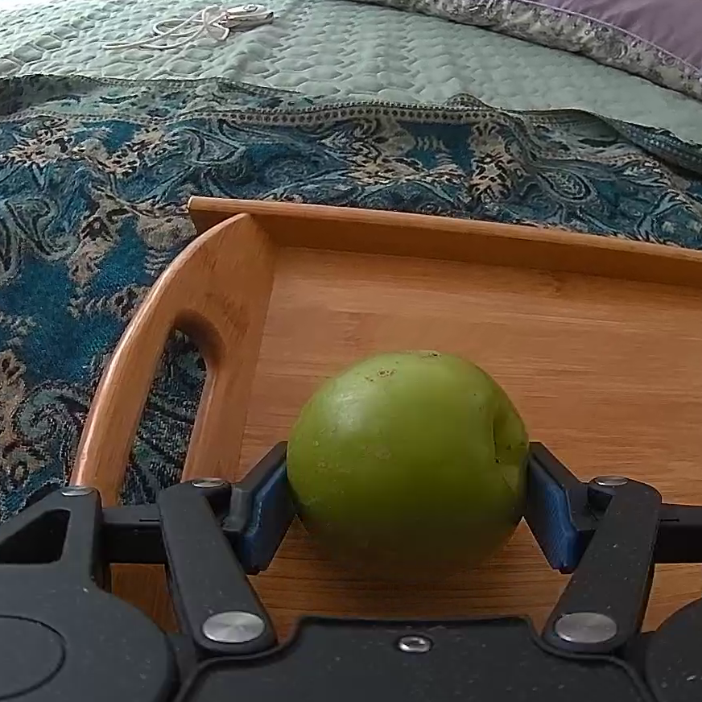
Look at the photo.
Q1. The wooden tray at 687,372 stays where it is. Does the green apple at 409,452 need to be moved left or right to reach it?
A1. right

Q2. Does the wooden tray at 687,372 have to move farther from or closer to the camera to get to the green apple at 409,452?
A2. closer

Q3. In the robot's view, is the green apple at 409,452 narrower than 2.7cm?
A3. no

